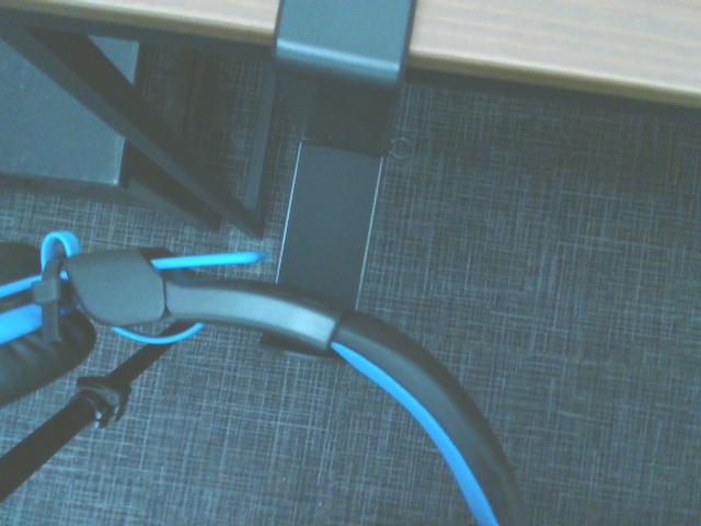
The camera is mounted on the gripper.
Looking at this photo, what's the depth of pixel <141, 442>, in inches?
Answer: 36.8
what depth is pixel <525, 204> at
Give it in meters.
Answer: 0.970
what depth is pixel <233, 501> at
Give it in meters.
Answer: 0.927
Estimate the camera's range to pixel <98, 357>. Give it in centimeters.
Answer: 94.9
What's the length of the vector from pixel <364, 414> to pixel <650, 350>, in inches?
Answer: 16.6
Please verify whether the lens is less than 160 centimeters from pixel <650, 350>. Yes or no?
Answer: yes
